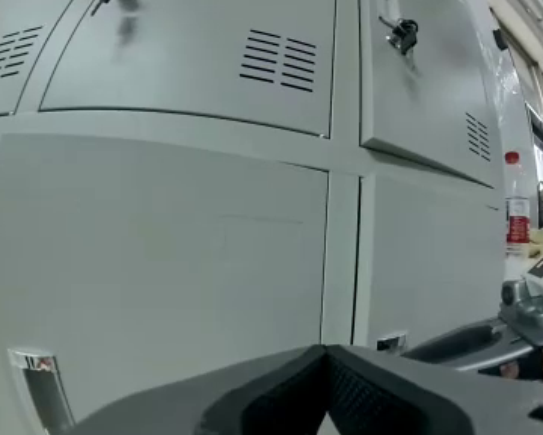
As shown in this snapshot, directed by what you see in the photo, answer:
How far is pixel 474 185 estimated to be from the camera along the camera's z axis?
0.751 ft

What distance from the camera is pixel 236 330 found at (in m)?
0.162

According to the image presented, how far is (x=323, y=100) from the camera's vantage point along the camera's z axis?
0.198 metres

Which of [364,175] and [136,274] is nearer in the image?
[136,274]

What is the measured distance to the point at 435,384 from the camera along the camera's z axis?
0.047 metres

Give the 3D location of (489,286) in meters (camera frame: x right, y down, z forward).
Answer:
(0.308, 0.097, 0.224)

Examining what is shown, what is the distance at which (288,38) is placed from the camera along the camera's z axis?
0.198 m

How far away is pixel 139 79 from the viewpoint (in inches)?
6.72

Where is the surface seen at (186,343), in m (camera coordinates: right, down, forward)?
(-0.065, 0.089, 0.151)

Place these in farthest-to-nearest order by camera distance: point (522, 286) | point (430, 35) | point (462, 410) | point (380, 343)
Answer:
point (430, 35) → point (380, 343) → point (522, 286) → point (462, 410)

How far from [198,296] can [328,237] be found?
4.38 inches

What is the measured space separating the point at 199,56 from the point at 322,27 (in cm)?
13.2

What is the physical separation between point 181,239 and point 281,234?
0.238ft

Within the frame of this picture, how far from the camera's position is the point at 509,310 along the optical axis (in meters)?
0.116

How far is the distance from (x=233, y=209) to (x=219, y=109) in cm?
8.3

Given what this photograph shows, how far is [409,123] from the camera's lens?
20.3 cm

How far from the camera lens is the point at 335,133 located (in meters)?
0.197

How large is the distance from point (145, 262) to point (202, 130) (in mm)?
105

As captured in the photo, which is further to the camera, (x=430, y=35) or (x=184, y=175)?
(x=430, y=35)

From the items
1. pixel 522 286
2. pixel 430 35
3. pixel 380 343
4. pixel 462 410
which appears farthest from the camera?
pixel 430 35

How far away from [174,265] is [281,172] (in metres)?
0.105

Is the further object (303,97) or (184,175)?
(303,97)

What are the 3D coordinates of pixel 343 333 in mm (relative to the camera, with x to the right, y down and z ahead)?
(61, 104, 181)
